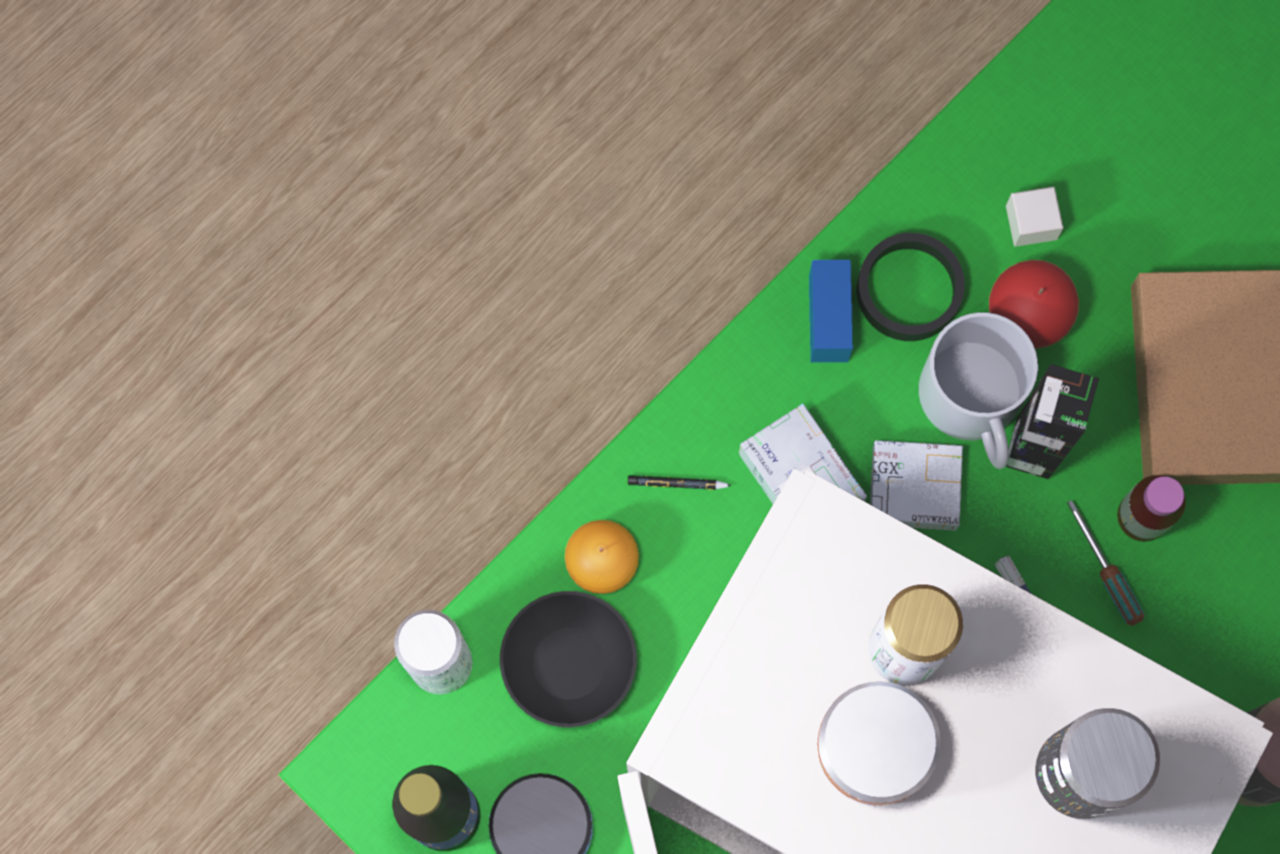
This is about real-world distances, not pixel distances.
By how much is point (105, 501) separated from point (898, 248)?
1159mm

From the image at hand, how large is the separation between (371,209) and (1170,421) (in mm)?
1211

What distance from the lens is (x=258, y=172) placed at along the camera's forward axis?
3.011 metres

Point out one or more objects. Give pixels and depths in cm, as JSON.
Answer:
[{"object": "pen", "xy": [675, 482], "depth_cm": 212.9}, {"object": "bottle", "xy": [1151, 508], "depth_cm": 204.1}]

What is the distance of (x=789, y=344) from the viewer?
2164 mm

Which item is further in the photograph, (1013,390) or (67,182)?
(67,182)

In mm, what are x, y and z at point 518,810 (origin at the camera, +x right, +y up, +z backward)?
(-100, -315, -2042)

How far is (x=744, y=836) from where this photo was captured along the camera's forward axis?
80.88 inches

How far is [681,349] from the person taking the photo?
296.0 centimetres

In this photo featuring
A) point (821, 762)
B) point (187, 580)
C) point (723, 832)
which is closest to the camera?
point (821, 762)

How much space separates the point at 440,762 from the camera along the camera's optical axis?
208.6cm

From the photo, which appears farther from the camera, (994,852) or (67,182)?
(67,182)

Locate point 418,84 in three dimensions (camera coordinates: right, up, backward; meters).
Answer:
(-0.270, 0.418, -3.035)

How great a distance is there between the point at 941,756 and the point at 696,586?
15.75 inches

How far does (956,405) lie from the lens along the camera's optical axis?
6.754ft

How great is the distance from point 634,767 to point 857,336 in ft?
1.794

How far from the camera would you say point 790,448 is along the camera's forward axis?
6.892 feet

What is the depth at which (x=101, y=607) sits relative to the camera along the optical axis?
2895 mm
